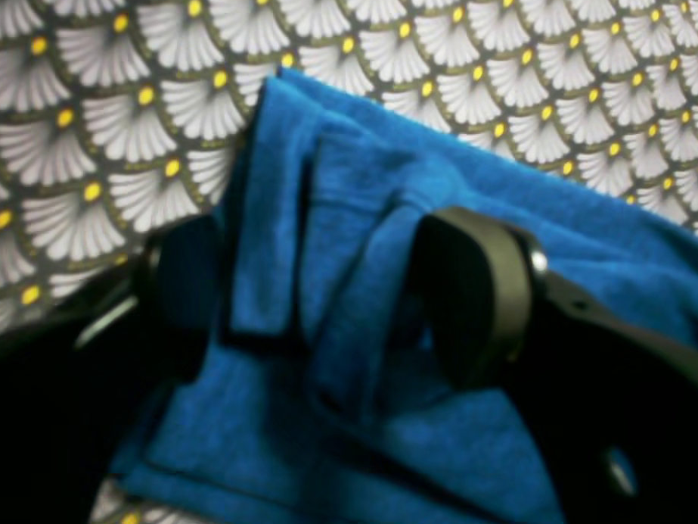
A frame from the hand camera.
Q1. Which is the far one, point (x=620, y=174) or point (x=363, y=288)?
A1. Between point (x=620, y=174) and point (x=363, y=288), the one lying at greater depth is point (x=620, y=174).

Q2. Point (x=302, y=151) — depth?
A2. From the viewpoint of this photo, point (x=302, y=151) is 0.135 m away.

Q3. depth of point (x=168, y=86)
A3. Measured from the camera, point (x=168, y=86) is 0.150 m away.

